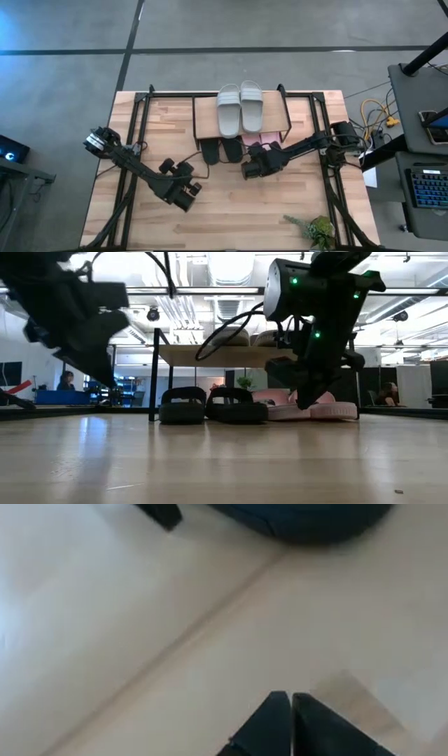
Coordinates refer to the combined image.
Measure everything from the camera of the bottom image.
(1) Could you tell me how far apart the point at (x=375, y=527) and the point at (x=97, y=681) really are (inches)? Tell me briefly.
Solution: The Euclidean distance from the point at (x=375, y=527) to the point at (x=97, y=681) measures 5.7 in.
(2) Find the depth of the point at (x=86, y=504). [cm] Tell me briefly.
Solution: Along the camera's viewing axis, the point at (x=86, y=504) is 23.1 cm out.
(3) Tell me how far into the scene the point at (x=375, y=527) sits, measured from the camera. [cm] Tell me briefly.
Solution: The distance between the lens and the point at (x=375, y=527) is 18.6 cm.
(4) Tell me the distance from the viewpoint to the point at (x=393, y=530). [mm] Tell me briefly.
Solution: The camera is separated from the point at (x=393, y=530) by 184 mm.
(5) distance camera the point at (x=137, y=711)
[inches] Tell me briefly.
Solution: The estimated depth of the point at (x=137, y=711) from the camera is 7.1 in.
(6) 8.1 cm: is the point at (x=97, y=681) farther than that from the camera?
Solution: yes
